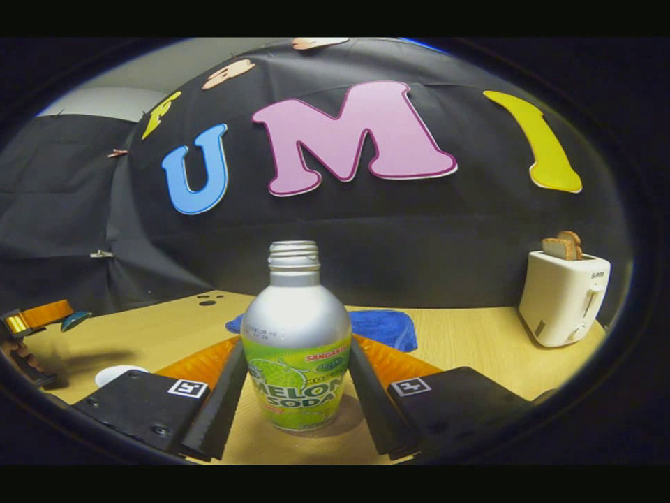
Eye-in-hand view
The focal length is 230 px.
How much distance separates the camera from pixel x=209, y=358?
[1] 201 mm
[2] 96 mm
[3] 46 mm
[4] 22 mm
[2] 96 mm

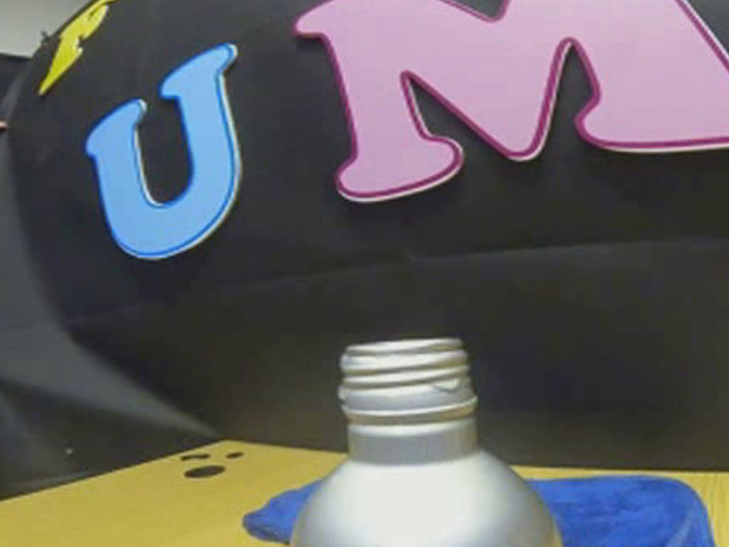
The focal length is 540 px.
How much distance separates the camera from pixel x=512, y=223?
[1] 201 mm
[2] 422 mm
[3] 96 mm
[2] 422 mm

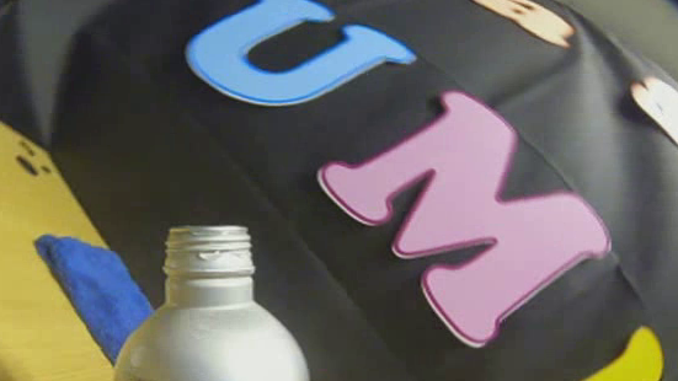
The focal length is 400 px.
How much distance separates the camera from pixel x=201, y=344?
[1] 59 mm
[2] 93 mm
[2] 93 mm

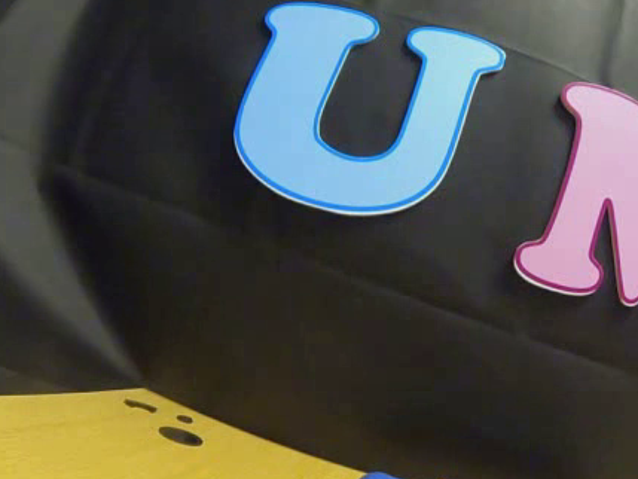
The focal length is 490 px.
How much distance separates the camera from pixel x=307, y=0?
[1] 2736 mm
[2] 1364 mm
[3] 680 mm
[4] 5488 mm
[3] 680 mm

